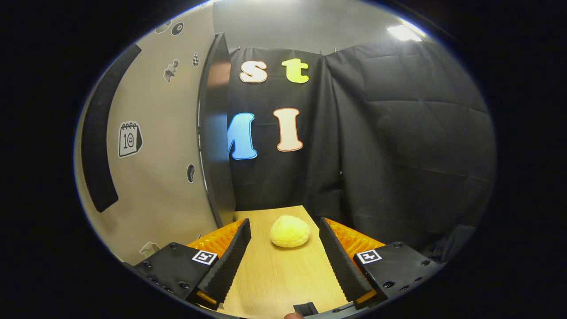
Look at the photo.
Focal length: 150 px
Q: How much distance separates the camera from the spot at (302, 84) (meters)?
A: 0.785 meters
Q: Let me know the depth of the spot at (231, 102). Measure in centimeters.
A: 68.5 centimeters
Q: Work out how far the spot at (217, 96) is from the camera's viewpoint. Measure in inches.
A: 15.4 inches
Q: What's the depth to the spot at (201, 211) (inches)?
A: 10.5 inches
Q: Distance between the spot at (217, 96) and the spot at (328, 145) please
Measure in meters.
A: 0.659 meters
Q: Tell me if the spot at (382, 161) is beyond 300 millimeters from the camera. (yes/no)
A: Yes
